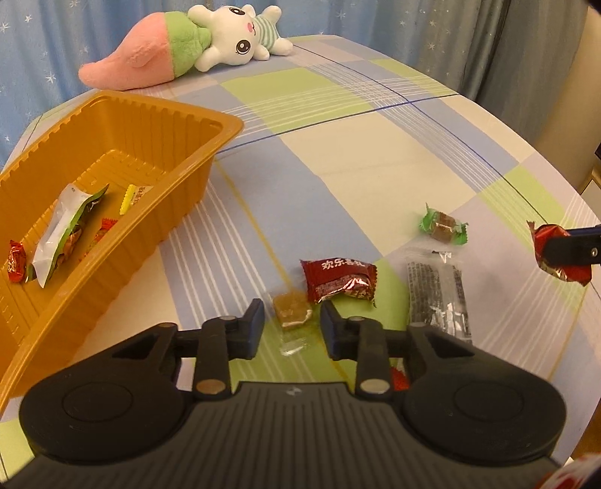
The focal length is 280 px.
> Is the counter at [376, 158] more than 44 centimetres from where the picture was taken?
No
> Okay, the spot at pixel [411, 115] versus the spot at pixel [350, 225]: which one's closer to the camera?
The spot at pixel [350, 225]
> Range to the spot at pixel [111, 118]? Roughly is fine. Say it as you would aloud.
Twenty-four centimetres
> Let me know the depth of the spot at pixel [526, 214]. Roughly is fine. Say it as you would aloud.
Twenty-three centimetres
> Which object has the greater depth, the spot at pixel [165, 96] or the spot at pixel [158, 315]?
The spot at pixel [165, 96]
